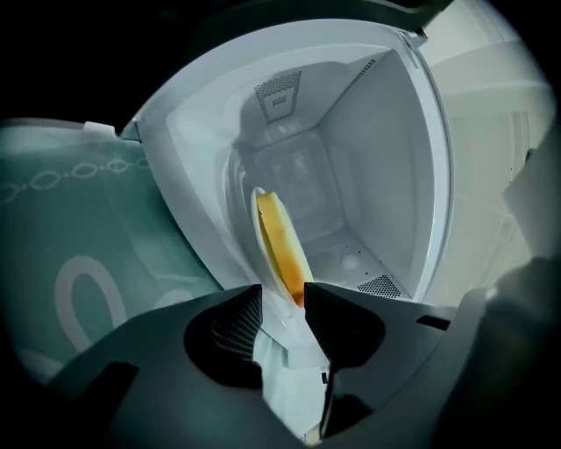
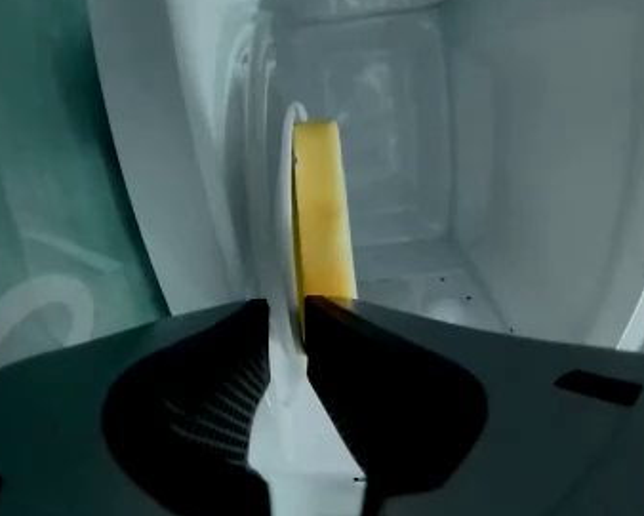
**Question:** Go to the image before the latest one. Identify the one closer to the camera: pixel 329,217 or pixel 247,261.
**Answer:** Pixel 247,261.

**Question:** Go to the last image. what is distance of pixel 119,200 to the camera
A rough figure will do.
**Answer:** 9 centimeters.

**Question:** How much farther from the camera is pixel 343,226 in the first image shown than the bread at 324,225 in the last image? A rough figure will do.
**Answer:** 21 centimeters.

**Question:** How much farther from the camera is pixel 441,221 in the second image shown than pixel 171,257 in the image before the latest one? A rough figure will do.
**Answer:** 26 centimeters.

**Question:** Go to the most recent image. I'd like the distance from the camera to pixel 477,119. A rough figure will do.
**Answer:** 24 centimeters.

